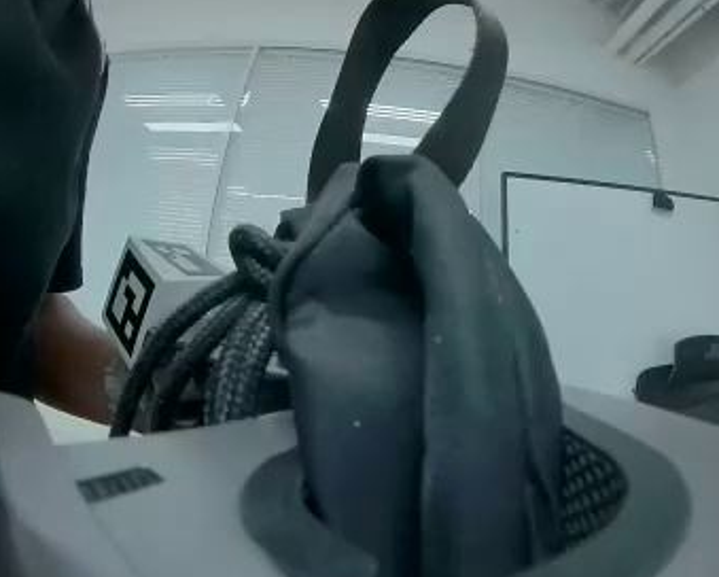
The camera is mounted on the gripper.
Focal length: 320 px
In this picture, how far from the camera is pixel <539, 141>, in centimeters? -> 125.9 cm.
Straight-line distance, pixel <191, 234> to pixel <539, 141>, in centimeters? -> 164.7 cm.
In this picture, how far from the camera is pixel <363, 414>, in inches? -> 2.8 in.
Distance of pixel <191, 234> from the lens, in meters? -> 1.372 m.
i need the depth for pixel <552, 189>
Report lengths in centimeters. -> 94.0 cm.
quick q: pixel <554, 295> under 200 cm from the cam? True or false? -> True.
